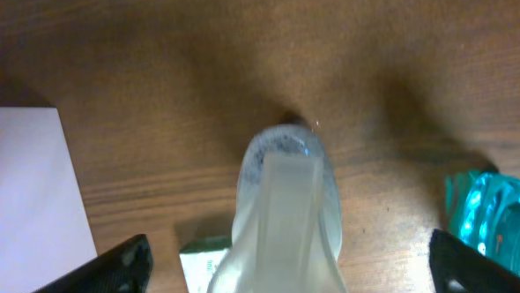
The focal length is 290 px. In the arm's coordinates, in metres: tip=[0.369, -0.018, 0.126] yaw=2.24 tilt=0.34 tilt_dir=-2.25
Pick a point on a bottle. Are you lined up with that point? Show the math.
Bottle: at (506, 218)
Spot straight below the gripper: (293, 172)
Offset right in the picture ≈ 0.136 m
Offset up in the picture ≈ -0.018 m
Picture right, in the arm's axes = (cos(yaw), sin(yaw)) = (cos(2.24), sin(2.24)) = (-0.620, 0.784)
Picture up, in the arm's axes = (-sin(yaw), cos(yaw)) = (-0.784, -0.620)
Move = offset right × picture right + offset up × picture up = 0.136 × (-0.620, 0.784) + (-0.018) × (-0.784, -0.620) = (-0.070, 0.118) m
Goal = tip + move = (0.369, -0.018) + (-0.070, 0.118) = (0.299, 0.100) m
Distance to move = √((-0.070)² + 0.118²) = 0.137 m
Lined up (within 0.02 m)? 0.137 ≥ 0.02, so no
